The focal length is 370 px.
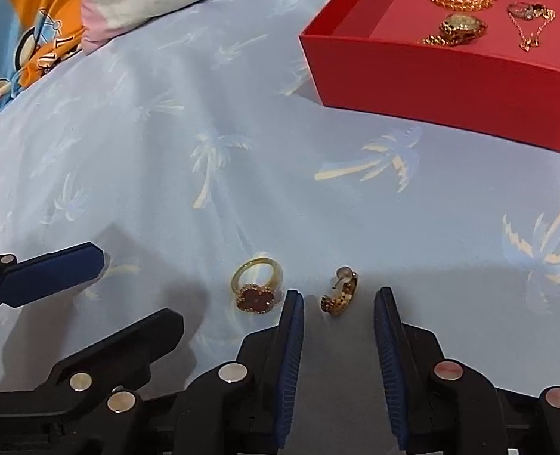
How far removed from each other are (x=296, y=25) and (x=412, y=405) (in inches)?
11.47

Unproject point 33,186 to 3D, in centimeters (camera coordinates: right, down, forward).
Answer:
(-20.0, -2.9, 24.8)

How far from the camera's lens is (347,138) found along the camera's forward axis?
0.596 ft

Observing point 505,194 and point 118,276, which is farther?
point 118,276

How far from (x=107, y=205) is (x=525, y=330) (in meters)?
0.217

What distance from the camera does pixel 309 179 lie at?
172mm

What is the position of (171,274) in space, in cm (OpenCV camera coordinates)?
(-4.9, 2.1, 16.1)

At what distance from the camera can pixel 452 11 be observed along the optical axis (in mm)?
219

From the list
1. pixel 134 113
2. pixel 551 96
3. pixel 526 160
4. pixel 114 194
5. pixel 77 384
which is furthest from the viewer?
pixel 134 113

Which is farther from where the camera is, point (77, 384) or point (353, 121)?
point (353, 121)

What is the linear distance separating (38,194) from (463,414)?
29.0 cm

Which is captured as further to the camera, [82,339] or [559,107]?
[82,339]

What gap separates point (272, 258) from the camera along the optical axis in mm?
151

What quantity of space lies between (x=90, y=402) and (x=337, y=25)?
0.214m

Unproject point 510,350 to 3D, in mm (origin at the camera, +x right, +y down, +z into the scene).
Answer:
(76, 43, 102)

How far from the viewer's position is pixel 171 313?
0.126m

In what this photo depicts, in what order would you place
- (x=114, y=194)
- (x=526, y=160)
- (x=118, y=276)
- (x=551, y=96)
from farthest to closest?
(x=114, y=194) → (x=118, y=276) → (x=526, y=160) → (x=551, y=96)

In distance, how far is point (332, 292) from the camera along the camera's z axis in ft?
0.439

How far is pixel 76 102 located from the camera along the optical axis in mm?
319

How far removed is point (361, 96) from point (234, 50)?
0.146 metres

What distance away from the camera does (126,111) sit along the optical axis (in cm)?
26.5

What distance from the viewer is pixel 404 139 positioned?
6.73 inches

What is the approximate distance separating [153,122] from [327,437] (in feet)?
0.724
